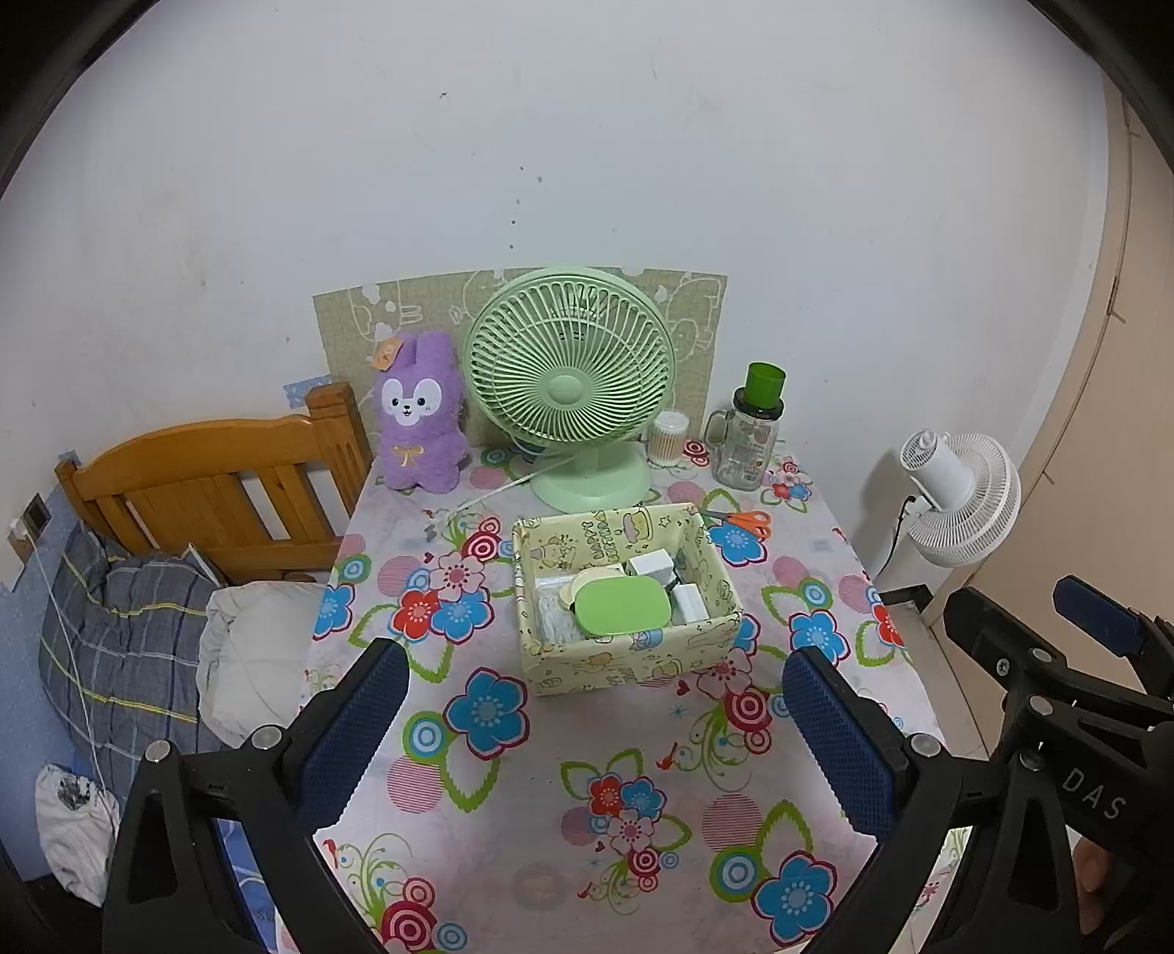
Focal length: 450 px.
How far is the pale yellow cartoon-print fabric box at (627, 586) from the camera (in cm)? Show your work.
Real span ≈ 17.7 cm
Edge pixels: (619, 510), (637, 681)
Span in pixels = √((637 - 619)² + (681 - 510)²) = 172 px
Distance = focal length · real span / span in pixels = 450 · 17.7 / 172 = 46.3 cm
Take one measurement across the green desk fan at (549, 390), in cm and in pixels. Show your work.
Real span ≈ 21.7 cm
Edge pixels: (469, 390), (671, 390)
Span in pixels = 671 - 469 = 202 px
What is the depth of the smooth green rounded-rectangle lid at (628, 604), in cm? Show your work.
Real span ≈ 9.2 cm
Edge pixels: (574, 611), (668, 599)
Span in pixels = √((668 - 574)² + (611 - 599)²) = 95 px
Distance = focal length · real span / span in pixels = 450 · 9.2 / 95 = 43.6 cm
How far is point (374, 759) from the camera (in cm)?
35.2
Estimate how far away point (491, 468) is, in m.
0.675
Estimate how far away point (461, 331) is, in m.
0.585
